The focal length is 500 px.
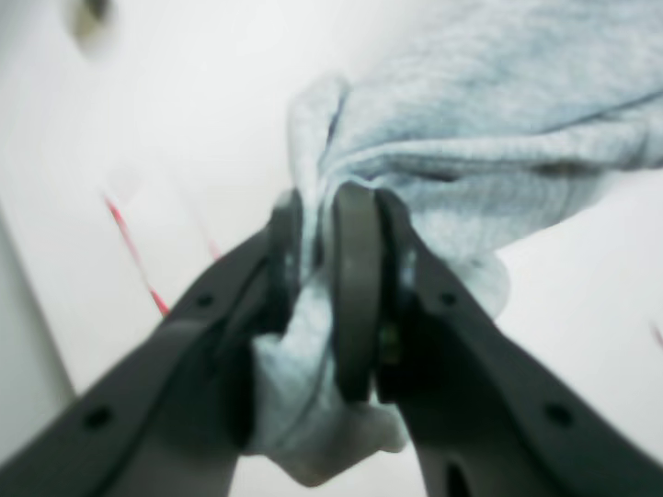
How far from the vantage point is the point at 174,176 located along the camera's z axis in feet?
1.442

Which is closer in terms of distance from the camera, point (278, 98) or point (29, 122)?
point (278, 98)

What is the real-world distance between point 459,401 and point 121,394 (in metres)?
0.048

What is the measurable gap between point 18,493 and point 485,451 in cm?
5.6

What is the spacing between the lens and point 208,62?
16.57 inches

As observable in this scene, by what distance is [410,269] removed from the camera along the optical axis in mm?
94

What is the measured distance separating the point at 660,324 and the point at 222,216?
1.008 feet

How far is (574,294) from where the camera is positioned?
0.275 m

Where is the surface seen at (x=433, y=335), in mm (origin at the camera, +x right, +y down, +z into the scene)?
(17, 15, 83)

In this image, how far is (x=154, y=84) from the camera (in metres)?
0.455

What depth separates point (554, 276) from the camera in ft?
0.920

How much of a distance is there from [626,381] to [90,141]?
49.8 centimetres

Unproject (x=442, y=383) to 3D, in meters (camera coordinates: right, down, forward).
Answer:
(0.018, 0.022, 0.081)

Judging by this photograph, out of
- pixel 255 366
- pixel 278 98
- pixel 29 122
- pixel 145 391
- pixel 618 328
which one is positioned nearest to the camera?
pixel 145 391

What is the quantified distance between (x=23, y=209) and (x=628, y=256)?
0.591 metres

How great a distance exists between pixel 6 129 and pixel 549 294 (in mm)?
614

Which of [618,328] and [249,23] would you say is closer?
[618,328]

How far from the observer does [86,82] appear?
50.8 cm

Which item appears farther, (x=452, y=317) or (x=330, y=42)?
(x=330, y=42)

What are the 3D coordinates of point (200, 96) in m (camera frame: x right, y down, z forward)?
(-0.110, -0.128, 0.424)

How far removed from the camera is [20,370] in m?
0.537

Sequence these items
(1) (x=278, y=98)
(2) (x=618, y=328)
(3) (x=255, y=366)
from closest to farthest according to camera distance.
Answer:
(3) (x=255, y=366) < (2) (x=618, y=328) < (1) (x=278, y=98)

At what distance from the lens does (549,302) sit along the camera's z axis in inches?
11.08
